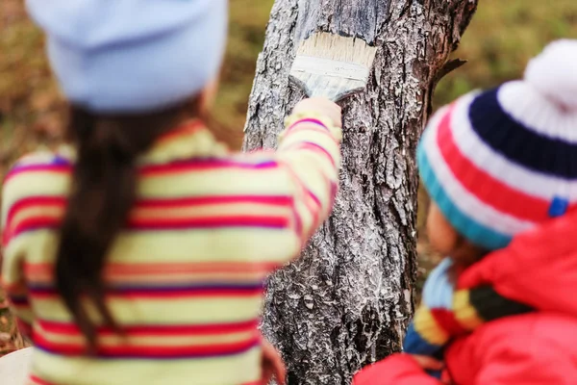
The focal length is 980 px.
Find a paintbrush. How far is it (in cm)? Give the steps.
Pixel: (333, 65)
Edges: (290, 70), (373, 61)
Apparent span = √((373 − 290)² + (70 − 61)²) = 83 px
Physical span ≈ 11.1 cm
Depth = focal length × physical span ÷ apparent span = 980 × 11.1 ÷ 83 = 131.1 cm
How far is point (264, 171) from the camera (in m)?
0.925
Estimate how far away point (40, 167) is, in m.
0.895
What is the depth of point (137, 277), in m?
0.890
